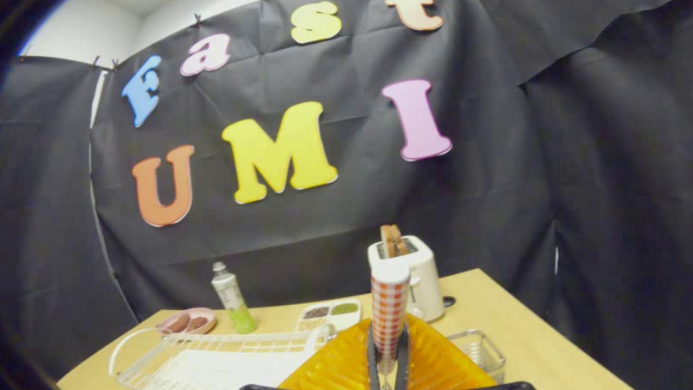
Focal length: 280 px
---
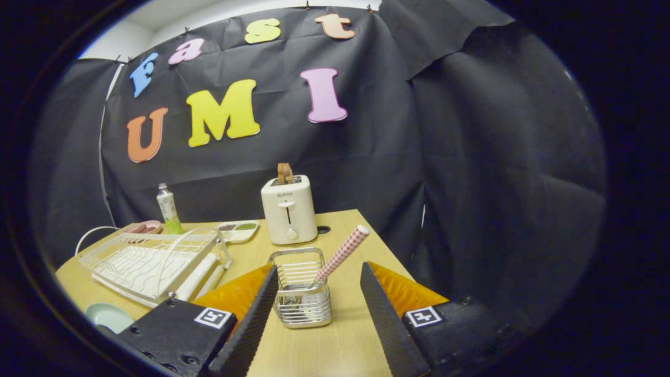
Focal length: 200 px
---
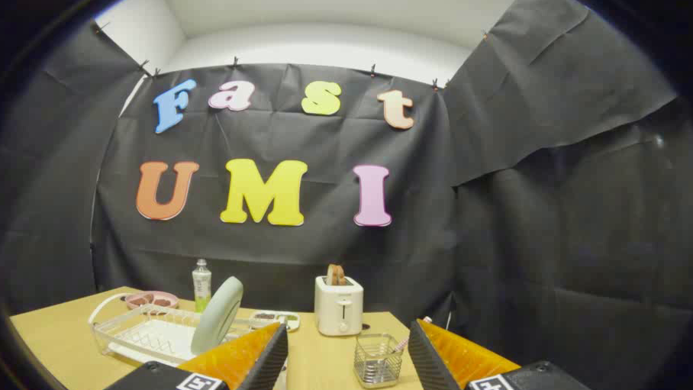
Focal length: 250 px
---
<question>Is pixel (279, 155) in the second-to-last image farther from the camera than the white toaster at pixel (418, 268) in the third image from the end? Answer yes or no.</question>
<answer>yes</answer>
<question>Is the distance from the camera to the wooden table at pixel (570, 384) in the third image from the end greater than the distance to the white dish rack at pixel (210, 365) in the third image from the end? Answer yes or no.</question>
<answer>no</answer>
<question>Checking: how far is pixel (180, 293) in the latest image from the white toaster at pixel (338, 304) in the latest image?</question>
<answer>~72.3 cm</answer>
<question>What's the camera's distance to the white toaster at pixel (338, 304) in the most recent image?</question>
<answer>~58.8 cm</answer>
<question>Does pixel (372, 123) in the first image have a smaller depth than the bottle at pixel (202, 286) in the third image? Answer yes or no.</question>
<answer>no</answer>
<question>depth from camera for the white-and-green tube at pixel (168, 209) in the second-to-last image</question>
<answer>~46.6 cm</answer>
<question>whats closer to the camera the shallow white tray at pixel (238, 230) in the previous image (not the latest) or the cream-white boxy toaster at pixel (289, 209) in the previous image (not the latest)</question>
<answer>the cream-white boxy toaster</answer>
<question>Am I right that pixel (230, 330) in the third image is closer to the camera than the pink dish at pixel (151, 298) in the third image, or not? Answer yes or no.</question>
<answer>yes</answer>
